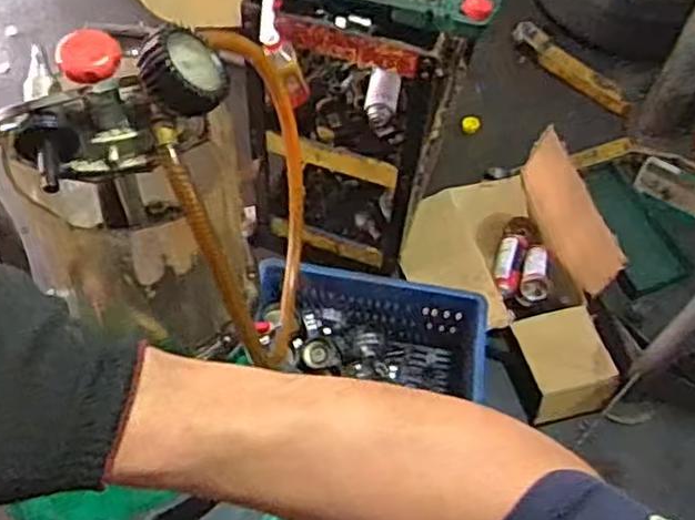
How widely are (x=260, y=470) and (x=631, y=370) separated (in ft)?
5.33

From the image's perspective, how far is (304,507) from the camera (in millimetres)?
365

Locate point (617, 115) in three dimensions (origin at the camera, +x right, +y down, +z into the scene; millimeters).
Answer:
(821, -439, 2345)

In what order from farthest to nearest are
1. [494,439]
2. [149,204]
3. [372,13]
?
1. [372,13]
2. [149,204]
3. [494,439]

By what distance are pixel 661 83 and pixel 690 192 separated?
328 millimetres

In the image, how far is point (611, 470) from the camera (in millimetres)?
1798

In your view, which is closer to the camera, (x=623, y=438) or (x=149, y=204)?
(x=149, y=204)

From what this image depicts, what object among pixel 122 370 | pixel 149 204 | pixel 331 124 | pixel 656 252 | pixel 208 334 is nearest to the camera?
pixel 122 370

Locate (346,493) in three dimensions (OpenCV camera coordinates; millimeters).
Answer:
(0, 112, 369)

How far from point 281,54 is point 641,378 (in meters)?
1.11

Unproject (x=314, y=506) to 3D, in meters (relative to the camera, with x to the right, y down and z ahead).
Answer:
(-0.016, 0.117, 0.367)

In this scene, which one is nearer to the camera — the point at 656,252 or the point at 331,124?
the point at 331,124

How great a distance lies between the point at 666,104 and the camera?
7.395 feet

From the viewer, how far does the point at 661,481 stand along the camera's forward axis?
5.703 feet

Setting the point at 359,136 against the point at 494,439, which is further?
the point at 359,136

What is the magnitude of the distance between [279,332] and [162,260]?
331 millimetres

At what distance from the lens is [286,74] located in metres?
1.44

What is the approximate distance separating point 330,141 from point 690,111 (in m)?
1.19

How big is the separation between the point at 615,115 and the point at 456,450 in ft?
7.17

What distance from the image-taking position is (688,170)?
226.8 centimetres

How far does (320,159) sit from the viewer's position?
161.8 centimetres

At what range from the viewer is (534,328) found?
1.79 metres

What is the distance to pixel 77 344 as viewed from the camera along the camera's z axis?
0.35 meters
